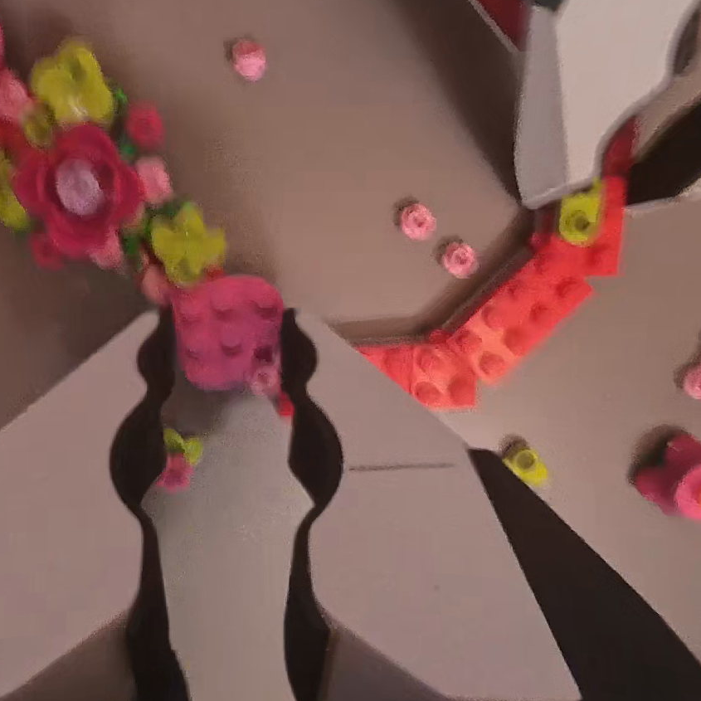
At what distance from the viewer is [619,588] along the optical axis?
80 mm

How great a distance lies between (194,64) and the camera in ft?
0.469

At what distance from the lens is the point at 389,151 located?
0.521 ft

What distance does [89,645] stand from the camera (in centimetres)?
6.3

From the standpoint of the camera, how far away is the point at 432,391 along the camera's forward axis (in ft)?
0.550

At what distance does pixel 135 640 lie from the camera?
6.7 centimetres
